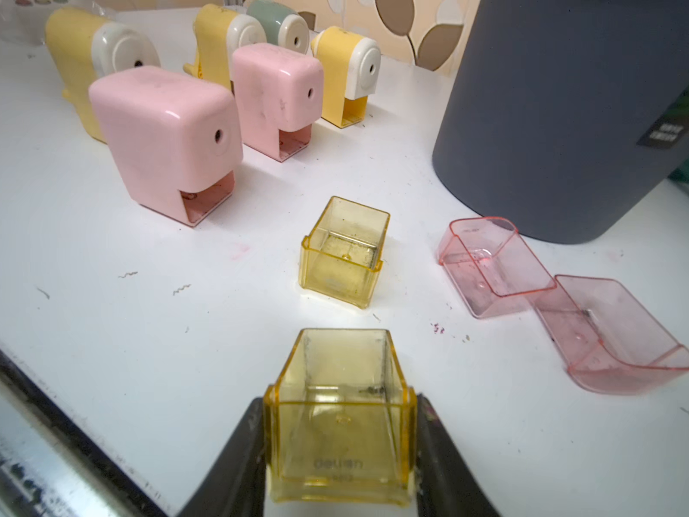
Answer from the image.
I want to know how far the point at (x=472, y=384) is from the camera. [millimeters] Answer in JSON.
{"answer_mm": 165}
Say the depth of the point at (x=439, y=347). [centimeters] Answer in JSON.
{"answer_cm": 17.7}
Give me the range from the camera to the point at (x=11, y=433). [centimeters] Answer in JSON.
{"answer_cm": 12.2}
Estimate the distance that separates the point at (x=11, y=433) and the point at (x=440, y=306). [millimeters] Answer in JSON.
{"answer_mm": 223}
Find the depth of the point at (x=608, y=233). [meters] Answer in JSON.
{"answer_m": 0.290}
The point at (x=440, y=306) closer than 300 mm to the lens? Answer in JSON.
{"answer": true}
